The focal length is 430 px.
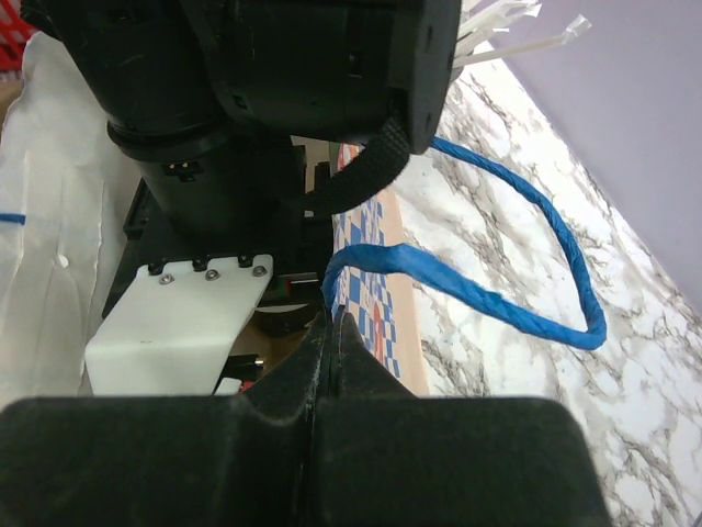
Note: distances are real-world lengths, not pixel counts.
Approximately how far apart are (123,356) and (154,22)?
0.106 m

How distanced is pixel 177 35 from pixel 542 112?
65.5 centimetres

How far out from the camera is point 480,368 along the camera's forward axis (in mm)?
488

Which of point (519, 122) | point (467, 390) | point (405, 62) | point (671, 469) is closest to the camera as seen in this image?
point (405, 62)

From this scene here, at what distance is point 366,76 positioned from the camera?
10.6cm

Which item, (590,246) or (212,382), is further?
(590,246)

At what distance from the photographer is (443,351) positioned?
0.482 meters

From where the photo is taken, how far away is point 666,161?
0.554 m

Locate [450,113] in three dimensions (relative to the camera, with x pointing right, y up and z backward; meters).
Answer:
(0.135, 0.213, -0.602)

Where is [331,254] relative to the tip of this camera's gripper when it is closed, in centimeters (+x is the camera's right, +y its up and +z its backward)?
(-0.4, 2.5, -5.0)

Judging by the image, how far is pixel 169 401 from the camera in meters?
0.035

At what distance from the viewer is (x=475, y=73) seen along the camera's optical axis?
64.3 cm

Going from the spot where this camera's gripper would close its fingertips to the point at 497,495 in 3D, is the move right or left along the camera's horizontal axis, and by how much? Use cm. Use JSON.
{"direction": "right", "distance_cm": 1.6}

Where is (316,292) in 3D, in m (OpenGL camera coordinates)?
(-0.017, -0.012, -0.198)

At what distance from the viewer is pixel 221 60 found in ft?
0.385

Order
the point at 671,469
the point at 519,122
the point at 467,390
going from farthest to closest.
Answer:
the point at 519,122 > the point at 671,469 > the point at 467,390

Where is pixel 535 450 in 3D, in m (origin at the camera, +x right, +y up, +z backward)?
(0.013, -0.014, -0.031)

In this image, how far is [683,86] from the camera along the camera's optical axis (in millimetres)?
500

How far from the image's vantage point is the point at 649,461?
511 mm

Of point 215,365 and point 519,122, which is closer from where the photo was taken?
point 215,365

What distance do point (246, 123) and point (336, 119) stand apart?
33 mm

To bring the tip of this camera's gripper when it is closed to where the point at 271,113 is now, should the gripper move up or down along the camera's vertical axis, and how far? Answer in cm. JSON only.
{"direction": "up", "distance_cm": 6.4}

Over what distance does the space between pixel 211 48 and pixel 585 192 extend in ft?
2.090

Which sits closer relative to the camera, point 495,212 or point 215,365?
point 215,365

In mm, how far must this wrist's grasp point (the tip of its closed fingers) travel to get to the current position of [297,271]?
49

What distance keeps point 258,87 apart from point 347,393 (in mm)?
86

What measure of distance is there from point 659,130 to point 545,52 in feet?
0.624
